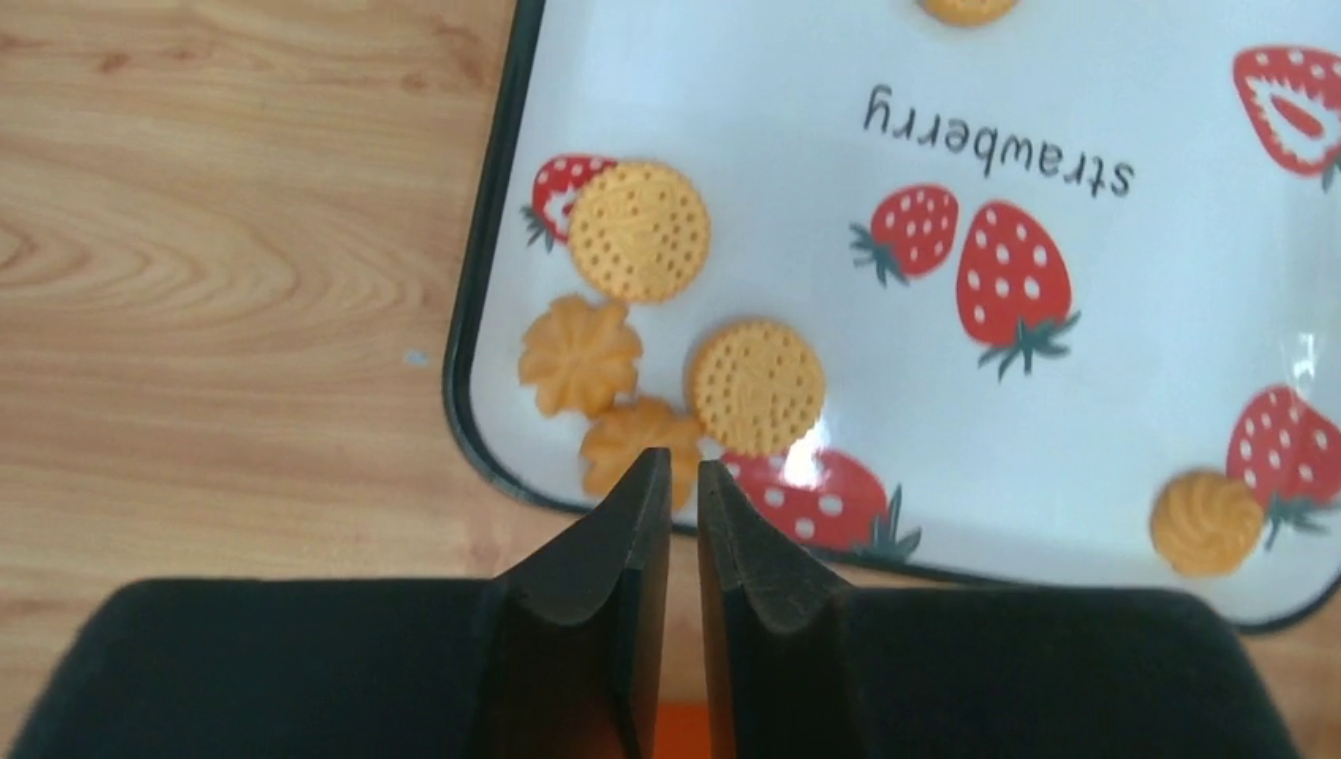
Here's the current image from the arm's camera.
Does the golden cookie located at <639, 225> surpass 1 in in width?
yes
